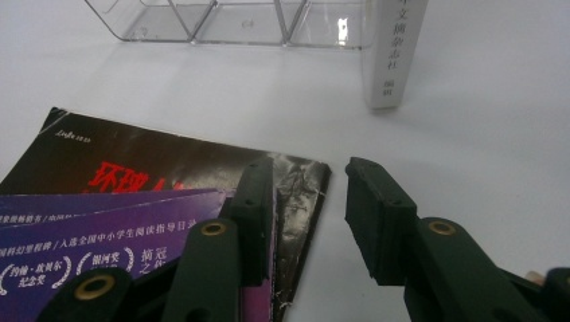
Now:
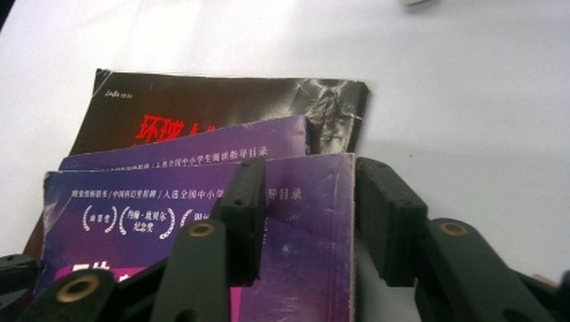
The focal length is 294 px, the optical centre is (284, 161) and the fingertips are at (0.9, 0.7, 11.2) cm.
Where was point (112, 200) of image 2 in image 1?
[50, 252]
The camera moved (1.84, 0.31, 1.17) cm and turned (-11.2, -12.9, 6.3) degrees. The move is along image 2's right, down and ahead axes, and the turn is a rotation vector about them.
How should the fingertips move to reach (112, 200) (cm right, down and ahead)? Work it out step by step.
In image 1: (50, 252)
Lens distortion: small
Corrected for the turn = (50, 252) rotated by (11.2, 12.9, -6.3) degrees = (156, 202)
Shift in x = 156 - 112 = 44 px
Pixels from centre = 156 - 284 = -128 px
Depth = (focal length * move right - pixels from centre * move ahead) / shift = (294 * 1.84 - (-128) * 1.17) / 44 = (540.96 - (-149.76)) / 44 = 690.72 / 44 = 15.7 cm
Right of the camera = (x - centre x) * depth / focal length = (112 - 284) * 15.7 / 294 = -9.2 cm
Down from the camera = (y - centre y) * depth / focal length = (200 - 161) * 15.7 / 294 = 2.1 cm
Offset = (right, down, depth) - fingertips = (-9.2, 2.1, 15.7) - (0.9, 0.7, 11.2) = (-10.1, 1.4, 4.5) cm
Between the fingers? no
